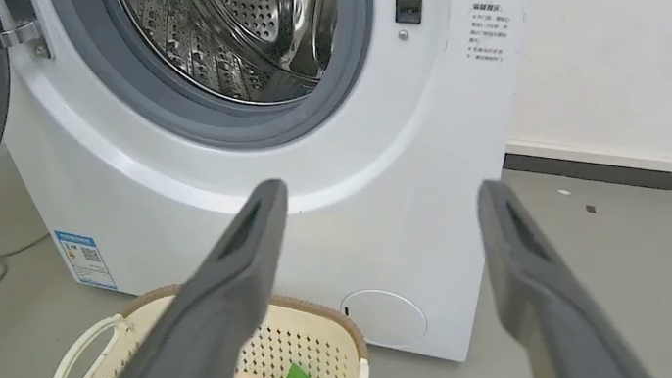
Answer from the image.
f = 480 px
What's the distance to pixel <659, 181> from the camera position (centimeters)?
92.2
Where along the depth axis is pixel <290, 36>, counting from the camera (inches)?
33.6
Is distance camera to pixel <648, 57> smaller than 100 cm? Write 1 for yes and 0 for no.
1
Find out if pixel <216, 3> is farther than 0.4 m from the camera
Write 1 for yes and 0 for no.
1
